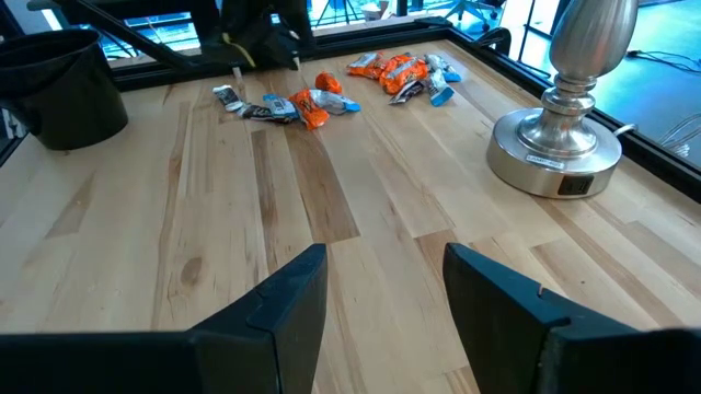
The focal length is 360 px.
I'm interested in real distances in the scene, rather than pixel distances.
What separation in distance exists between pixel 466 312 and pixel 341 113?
0.448 metres

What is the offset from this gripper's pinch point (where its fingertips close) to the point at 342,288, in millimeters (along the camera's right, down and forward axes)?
(-23, 56, 181)

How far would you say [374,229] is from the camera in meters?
0.338

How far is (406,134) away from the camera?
1.508 ft

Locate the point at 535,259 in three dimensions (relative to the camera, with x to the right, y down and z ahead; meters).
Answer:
(0.152, 0.054, 0.302)

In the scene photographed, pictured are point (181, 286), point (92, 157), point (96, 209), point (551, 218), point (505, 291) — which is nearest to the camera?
point (505, 291)

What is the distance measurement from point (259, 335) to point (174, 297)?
279mm

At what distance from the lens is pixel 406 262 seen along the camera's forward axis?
30.7cm

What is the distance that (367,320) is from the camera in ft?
0.881

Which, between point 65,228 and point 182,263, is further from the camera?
point 65,228

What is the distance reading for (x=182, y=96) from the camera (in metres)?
0.578

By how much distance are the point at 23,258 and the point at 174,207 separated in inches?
5.41

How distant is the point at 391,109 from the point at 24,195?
462 millimetres

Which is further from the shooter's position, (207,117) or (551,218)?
(207,117)

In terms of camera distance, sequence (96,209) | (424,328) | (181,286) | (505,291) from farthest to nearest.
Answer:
1. (96,209)
2. (181,286)
3. (424,328)
4. (505,291)

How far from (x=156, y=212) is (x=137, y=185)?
0.064 meters

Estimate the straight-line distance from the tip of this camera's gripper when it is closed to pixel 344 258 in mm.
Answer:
209

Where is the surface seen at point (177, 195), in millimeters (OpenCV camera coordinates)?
(-199, -2, 391)

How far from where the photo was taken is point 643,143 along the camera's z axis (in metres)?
0.385

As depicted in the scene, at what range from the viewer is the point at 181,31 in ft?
3.237

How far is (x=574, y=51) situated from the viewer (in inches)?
12.07

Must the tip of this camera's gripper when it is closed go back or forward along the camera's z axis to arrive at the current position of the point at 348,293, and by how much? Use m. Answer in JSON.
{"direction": "forward", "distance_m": 0.178}

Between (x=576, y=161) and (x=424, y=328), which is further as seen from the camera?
(x=576, y=161)

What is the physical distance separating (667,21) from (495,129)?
393.2 cm

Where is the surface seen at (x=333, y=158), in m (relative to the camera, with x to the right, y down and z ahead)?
(-0.028, -0.047, 0.428)

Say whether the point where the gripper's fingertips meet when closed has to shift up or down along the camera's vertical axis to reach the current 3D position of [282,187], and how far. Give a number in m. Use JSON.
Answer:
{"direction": "up", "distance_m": 0.029}

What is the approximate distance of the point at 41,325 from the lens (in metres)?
0.277
